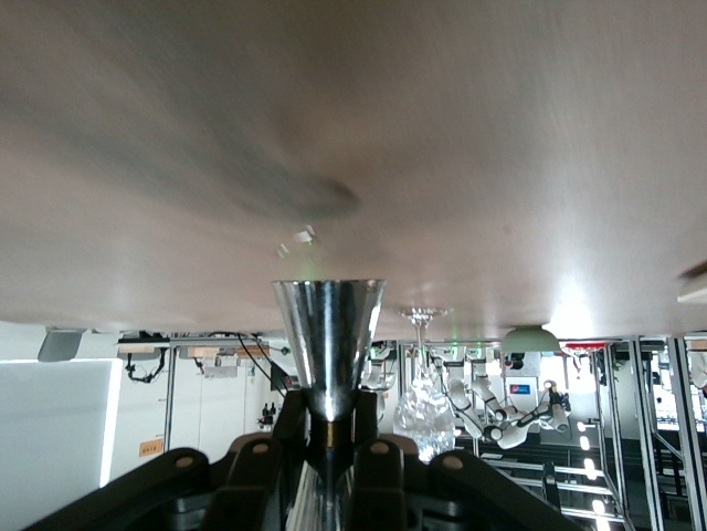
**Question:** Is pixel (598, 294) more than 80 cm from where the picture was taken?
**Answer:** No

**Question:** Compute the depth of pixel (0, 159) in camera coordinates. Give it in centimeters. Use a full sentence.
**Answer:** Judging by eye, pixel (0, 159) is 11.3 cm from the camera.

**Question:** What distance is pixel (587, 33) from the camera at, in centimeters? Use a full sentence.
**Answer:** The estimated depth of pixel (587, 33) from the camera is 7.0 cm.

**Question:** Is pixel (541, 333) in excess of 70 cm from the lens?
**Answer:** Yes

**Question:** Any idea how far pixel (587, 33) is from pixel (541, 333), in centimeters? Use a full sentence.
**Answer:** As the crow flies, pixel (587, 33) to pixel (541, 333) is 98.3 cm.

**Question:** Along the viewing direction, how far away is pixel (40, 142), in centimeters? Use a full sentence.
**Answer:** Pixel (40, 142) appears at a camera distance of 10.4 cm.

